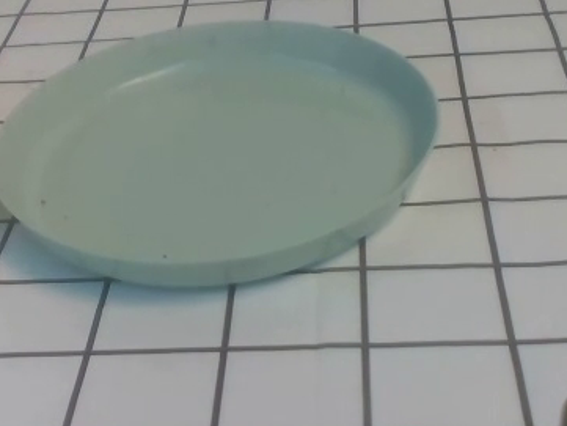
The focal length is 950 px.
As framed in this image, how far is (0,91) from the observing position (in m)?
0.49

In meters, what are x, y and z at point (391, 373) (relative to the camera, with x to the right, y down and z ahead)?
(0.036, 0.053, 0.311)

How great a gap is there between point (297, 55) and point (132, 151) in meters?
0.10

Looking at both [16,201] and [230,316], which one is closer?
[230,316]

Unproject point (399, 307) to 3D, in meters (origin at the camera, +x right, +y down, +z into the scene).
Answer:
(0.041, 0.034, 0.338)

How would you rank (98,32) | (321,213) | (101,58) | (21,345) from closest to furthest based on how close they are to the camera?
(21,345) < (321,213) < (101,58) < (98,32)

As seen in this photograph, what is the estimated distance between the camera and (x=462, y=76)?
1.537 feet

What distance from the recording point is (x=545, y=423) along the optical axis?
0.951ft

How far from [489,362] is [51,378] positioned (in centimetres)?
14.8

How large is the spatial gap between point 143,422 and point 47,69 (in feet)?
0.87

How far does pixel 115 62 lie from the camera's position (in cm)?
46.8

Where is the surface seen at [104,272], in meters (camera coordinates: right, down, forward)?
(-0.067, 0.022, 0.354)

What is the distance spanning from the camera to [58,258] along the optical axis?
1.233ft

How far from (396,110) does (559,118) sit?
0.236 ft

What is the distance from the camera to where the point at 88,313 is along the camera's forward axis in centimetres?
34.8

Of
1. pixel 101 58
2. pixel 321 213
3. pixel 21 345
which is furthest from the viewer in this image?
pixel 101 58

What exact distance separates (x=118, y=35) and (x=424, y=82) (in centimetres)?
19.4

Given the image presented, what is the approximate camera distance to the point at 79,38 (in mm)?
537

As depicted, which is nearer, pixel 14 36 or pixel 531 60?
pixel 531 60

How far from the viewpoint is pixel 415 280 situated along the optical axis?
1.145 ft

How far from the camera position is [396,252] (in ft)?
1.19

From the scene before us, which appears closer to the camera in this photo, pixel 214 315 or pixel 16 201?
pixel 214 315
